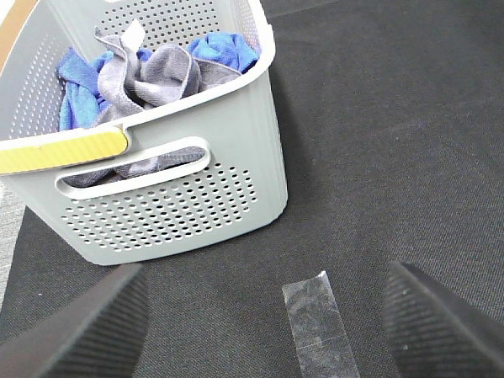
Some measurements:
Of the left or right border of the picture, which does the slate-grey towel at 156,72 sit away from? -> right
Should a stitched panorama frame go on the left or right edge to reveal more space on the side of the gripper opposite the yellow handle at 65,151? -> right
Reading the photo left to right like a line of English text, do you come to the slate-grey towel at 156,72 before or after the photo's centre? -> before
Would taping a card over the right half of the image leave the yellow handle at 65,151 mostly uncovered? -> yes
